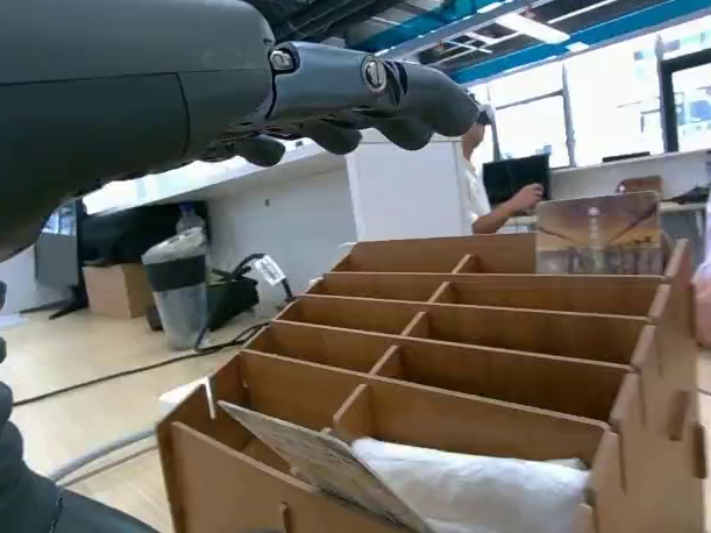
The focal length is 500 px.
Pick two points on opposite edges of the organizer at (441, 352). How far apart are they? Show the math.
Real size ≈ 23.0 cm
Edge pixels: (210, 383), (696, 383)
Size in the image = 696 - 210 = 486 px
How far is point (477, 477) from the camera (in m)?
0.16
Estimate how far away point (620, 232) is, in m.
0.22
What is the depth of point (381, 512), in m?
0.15
